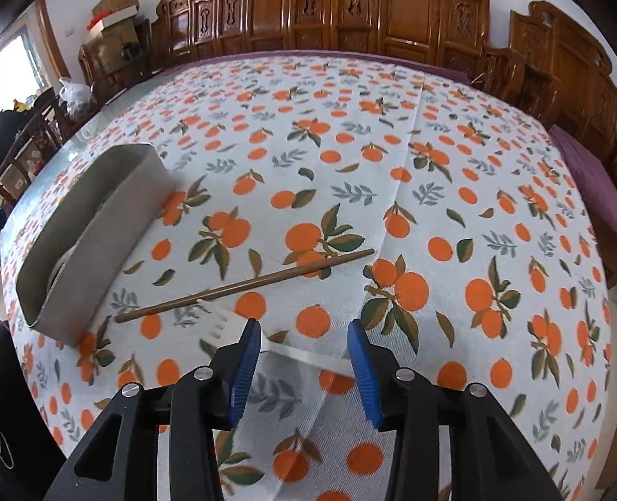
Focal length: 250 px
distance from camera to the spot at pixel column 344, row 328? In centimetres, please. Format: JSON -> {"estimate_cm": 14.5}
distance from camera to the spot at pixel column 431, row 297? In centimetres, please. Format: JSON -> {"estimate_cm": 15.1}
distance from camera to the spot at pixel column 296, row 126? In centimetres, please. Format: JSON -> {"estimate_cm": 27.4}
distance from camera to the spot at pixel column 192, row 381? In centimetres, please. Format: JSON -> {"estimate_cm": 6.9}
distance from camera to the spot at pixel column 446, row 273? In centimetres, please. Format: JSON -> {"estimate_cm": 15.9}
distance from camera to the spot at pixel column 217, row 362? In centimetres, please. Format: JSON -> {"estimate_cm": 8.4}
